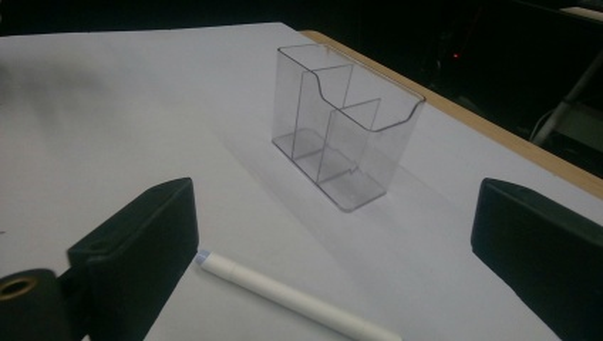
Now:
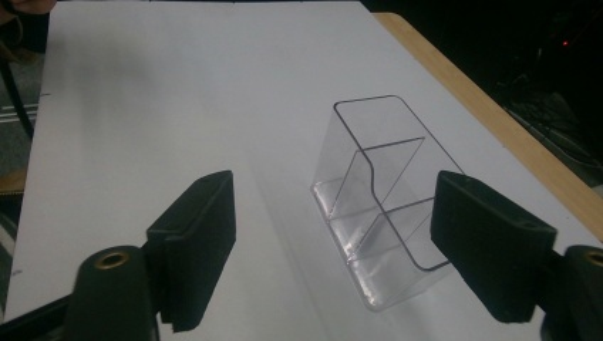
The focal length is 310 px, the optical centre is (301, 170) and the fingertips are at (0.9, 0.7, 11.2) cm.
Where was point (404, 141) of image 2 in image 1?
[340, 65]
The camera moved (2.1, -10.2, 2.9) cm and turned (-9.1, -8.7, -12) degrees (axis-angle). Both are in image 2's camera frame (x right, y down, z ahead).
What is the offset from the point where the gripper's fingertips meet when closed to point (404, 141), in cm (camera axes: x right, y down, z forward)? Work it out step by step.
In image 1: (340, 65)
Lens distortion: small
Corrected for the turn = (340, 65) rotated by (9.1, 8.7, 12) degrees = (423, 19)
Parallax in y = 19 - 141 = -122 px
Pixels from centre = 19 - 170 = -151 px
Depth = (focal length * move down - pixels from centre * move ahead) / parallax = (310 * (-10.2) - (-151) * 2.9) / (-122) = (-3162 - (-437.9)) / (-122) = -2724.1 / (-122) = 22.3 cm
Right of the camera = (x - centre x) * depth / focal length = (404 - 301) * 22.3 / 310 = 7.4 cm
Down from the camera = (y - centre y) * depth / focal length = (141 - 170) * 22.3 / 310 = -2.1 cm
Offset = (right, down, depth) - fingertips = (7.4, -2.1, 22.3) - (0.9, 0.7, 11.2) = (6.5, -2.8, 11.1) cm
Between the fingers? no
